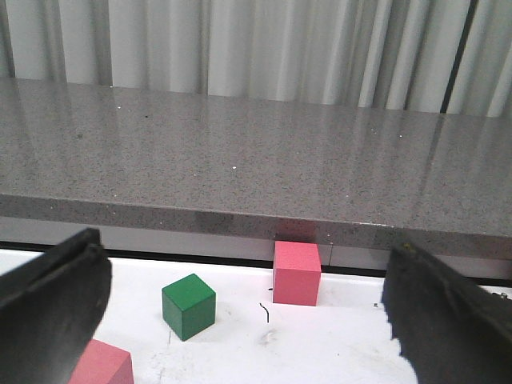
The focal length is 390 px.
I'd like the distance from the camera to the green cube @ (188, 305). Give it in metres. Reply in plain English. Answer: From the viewpoint of this photo, the green cube @ (188, 305) is 0.455 metres away.
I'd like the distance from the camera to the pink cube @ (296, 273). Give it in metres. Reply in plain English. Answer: From the viewpoint of this photo, the pink cube @ (296, 273) is 0.508 metres away.
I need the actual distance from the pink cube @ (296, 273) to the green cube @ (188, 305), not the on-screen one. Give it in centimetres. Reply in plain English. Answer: The straight-line distance between the pink cube @ (296, 273) and the green cube @ (188, 305) is 14.3 centimetres.
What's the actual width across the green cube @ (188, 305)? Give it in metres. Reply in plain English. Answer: A gripper closing on the green cube @ (188, 305) needs an opening of about 0.075 metres.
